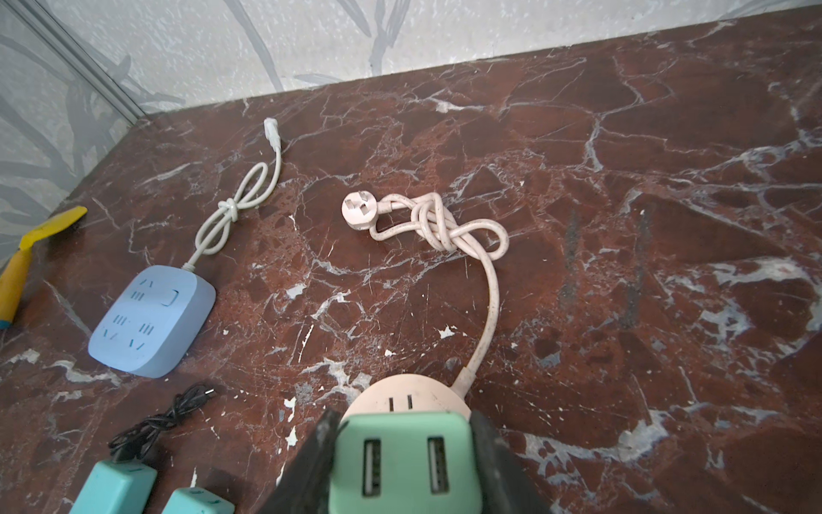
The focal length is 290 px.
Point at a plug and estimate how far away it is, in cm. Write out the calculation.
Position in the image: (361, 202)
Opposite edges: (341, 210), (377, 210)
Span in the image = 377 - 341 = 36 px
Real span: about 3.6 cm
Depth = focal length * real span / span in the image = 290 * 3.6 / 36 = 29.0 cm
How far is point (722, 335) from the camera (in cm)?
19.3
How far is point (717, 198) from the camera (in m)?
0.240
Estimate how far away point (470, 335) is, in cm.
23.1
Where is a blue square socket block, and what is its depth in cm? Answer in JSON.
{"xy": [118, 484], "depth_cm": 20.7}
